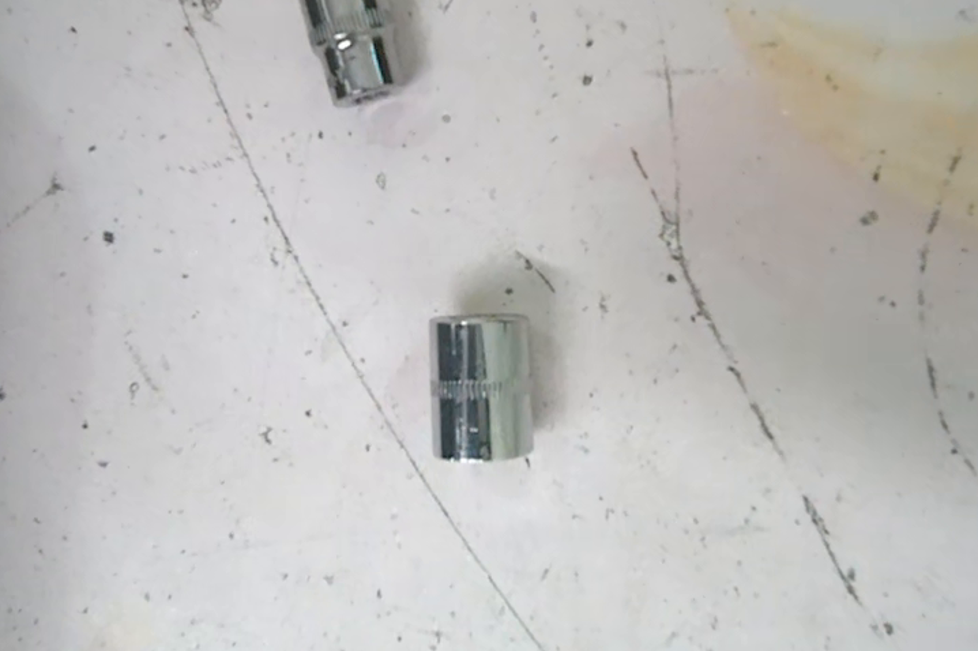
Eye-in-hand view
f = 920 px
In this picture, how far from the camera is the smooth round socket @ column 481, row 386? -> 0.175m
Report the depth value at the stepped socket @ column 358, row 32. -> 0.180m
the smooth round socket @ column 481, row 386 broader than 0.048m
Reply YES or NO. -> NO
